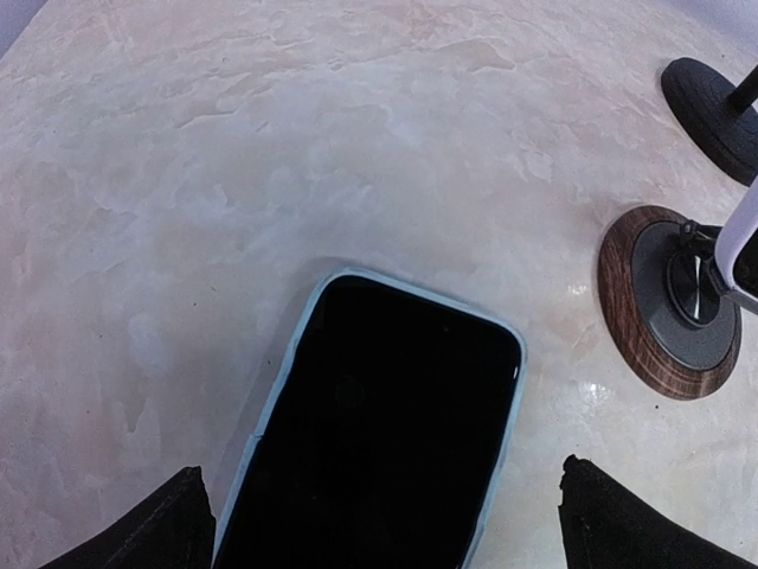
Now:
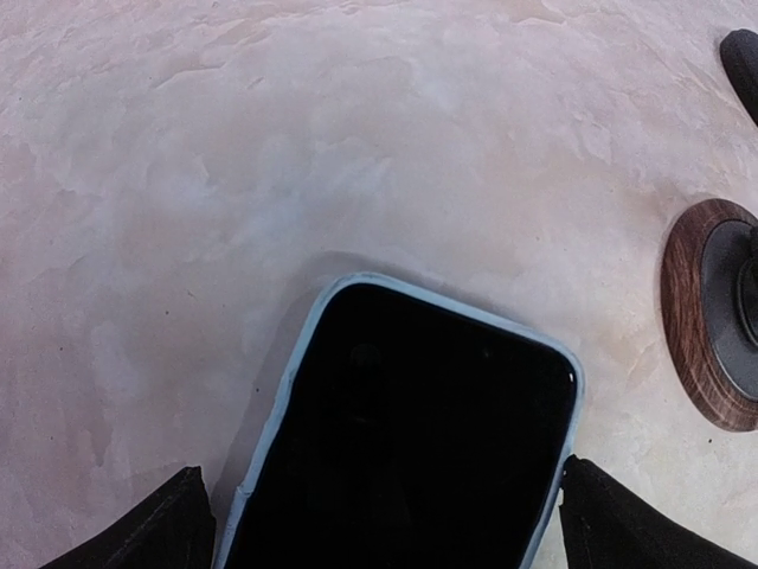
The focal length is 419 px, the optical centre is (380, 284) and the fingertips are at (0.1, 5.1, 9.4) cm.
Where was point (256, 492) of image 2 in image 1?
[265, 435]
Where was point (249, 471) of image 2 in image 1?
[259, 420]
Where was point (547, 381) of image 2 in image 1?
[496, 350]
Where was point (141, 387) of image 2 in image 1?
[171, 363]
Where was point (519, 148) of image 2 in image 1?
[473, 174]
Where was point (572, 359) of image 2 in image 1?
[515, 333]
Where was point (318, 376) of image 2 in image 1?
[316, 343]
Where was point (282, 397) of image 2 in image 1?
[288, 360]
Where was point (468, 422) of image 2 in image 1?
[434, 380]
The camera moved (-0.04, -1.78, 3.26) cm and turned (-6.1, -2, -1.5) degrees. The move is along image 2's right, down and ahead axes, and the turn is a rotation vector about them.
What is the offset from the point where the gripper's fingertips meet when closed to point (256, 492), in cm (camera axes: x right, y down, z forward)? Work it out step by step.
Same point in image 1: (265, 435)
Lens distortion: too large to triangulate
Estimated depth ≈ 8.8 cm
Right of the camera ≈ -3.0 cm
Down from the camera ≈ 4.9 cm
Offset = (right, down, depth) - fingertips = (-3.0, 4.9, 8.8) - (0.1, 5.1, 9.4) = (-3.1, -0.2, -0.6) cm
Between the fingers? maybe
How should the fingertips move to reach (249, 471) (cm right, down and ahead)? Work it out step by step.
Same point in image 1: (259, 420)
Lens distortion: too large to triangulate
Estimated depth ≈ 9.1 cm
Right of the camera ≈ -3.2 cm
Down from the camera ≈ 4.5 cm
Offset = (right, down, depth) - fingertips = (-3.2, 4.5, 9.1) - (0.1, 5.1, 9.4) = (-3.3, -0.6, -0.3) cm
Between the fingers? maybe
